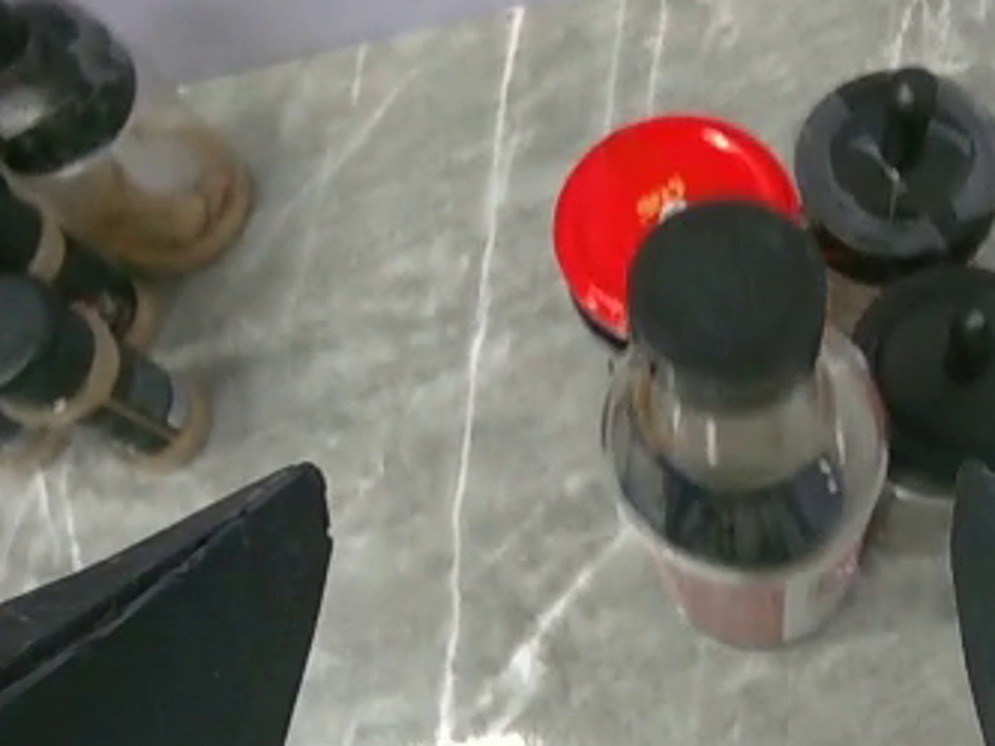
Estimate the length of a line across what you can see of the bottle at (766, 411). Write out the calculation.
True size: about 6.0 cm
Opposite edges: (613, 474), (865, 371)
Size in the image = sqrt((865 - 613)^2 + (474 - 371)^2) = 272 px
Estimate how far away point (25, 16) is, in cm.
37.9
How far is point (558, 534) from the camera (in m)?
0.426
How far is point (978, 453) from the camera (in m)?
0.315
